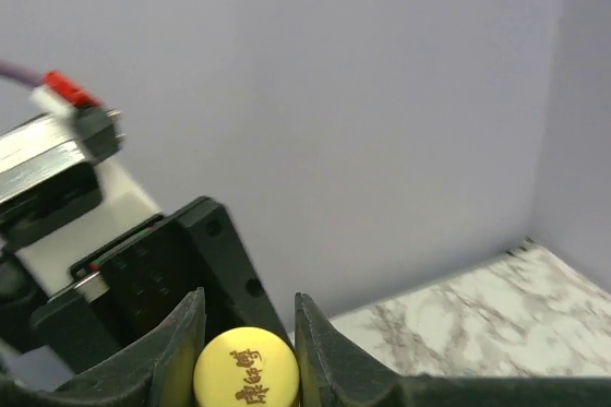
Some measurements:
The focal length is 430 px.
### How distant is the yellow bottle at pixel (244, 375) from the gripper fingertips in inches?
approx. 1.5 inches

